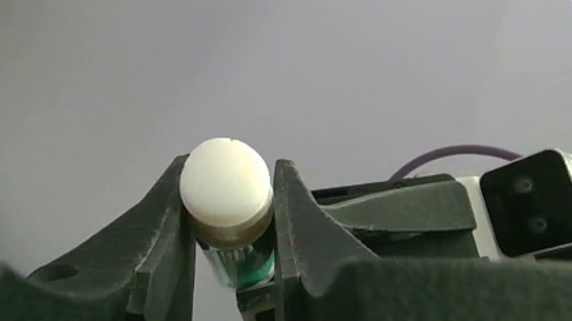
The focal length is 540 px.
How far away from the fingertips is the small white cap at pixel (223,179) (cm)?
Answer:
3.4 centimetres
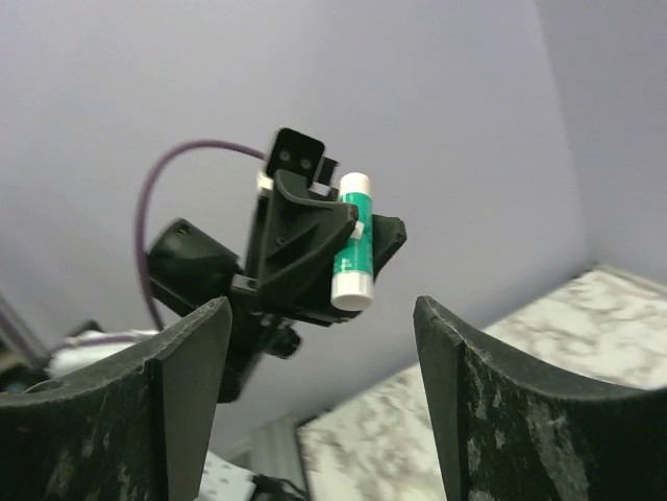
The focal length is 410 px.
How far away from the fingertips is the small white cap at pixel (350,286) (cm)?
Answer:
4.8 centimetres
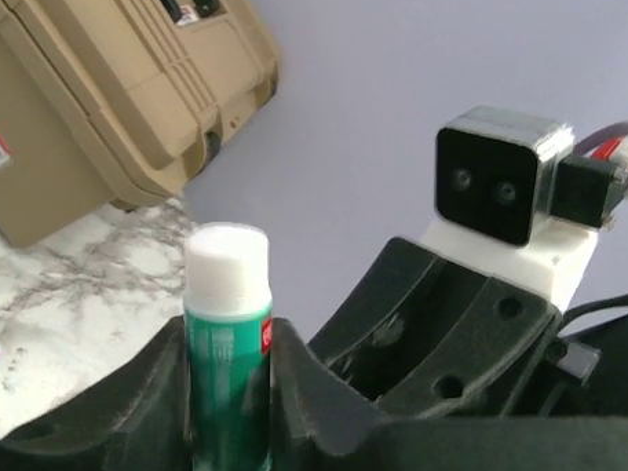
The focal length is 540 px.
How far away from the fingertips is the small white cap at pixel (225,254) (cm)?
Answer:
4.3 centimetres
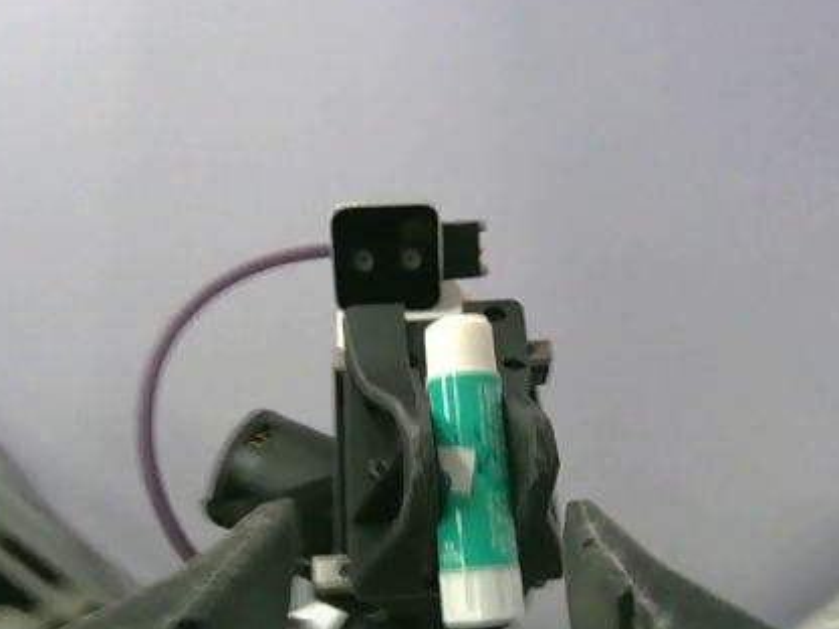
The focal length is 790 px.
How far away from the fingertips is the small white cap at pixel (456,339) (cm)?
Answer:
6.0 centimetres
